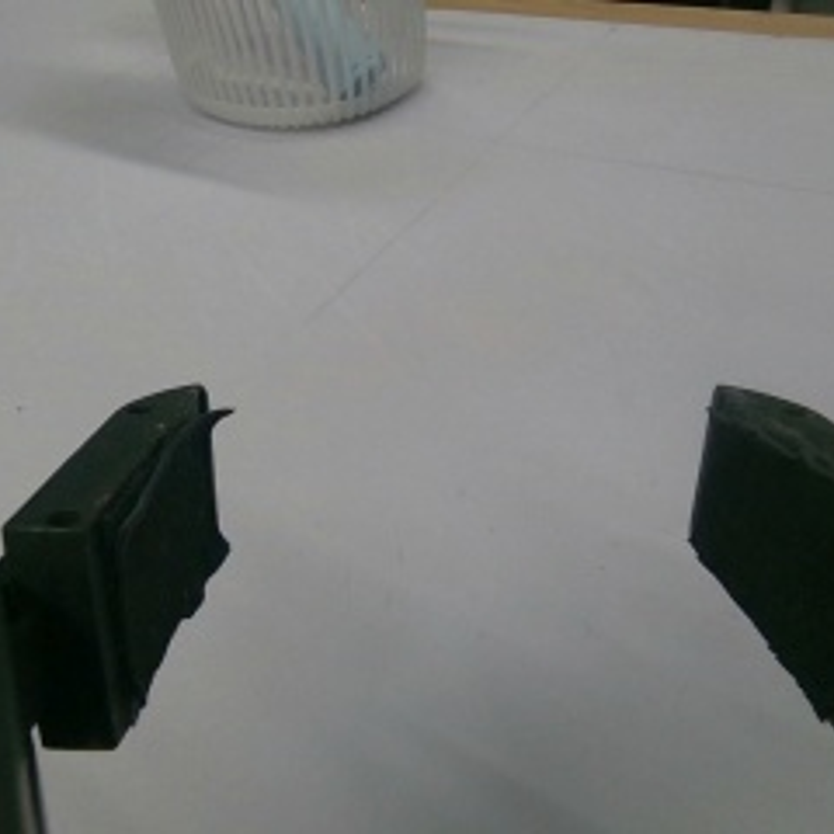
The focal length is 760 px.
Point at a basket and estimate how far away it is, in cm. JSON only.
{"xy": [290, 57], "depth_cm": 31.2}
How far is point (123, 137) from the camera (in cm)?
35.5
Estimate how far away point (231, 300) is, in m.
0.250
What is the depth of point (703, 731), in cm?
13.8
